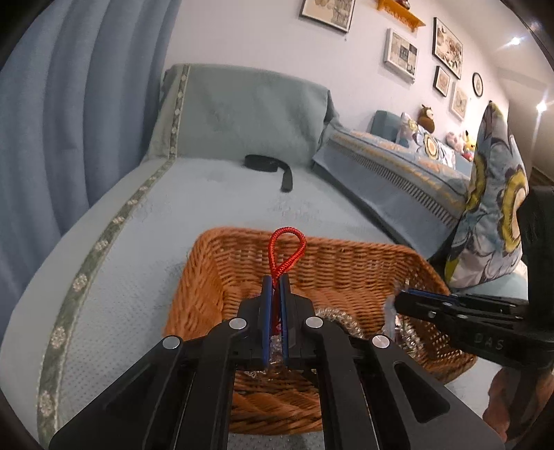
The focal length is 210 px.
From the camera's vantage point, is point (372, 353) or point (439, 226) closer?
point (372, 353)

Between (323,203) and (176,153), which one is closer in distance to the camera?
(323,203)

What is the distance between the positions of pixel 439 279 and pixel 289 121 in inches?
34.02

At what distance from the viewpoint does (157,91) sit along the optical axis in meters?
0.73

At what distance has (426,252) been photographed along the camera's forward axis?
38.6cm

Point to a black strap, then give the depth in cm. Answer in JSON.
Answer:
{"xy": [274, 166], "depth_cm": 80.2}

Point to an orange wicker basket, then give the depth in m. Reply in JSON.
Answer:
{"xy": [346, 263], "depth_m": 0.248}

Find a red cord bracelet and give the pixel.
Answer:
[287, 253]

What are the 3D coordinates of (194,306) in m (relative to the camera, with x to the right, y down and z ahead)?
(-0.061, 0.057, 0.143)

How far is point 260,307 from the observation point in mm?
91

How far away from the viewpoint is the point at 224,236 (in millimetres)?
216

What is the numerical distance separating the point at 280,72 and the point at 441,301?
45.45 inches

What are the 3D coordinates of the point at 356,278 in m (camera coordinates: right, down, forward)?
(0.101, 0.062, 0.252)

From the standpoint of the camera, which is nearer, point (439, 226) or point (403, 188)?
point (439, 226)

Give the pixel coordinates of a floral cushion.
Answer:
(492, 201)

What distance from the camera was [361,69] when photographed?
3.039ft

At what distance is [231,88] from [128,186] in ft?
1.97

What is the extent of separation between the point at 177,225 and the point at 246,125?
0.66 metres

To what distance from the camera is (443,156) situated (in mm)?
980

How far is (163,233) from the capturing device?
1.002ft

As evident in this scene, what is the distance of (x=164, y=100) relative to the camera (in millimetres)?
691
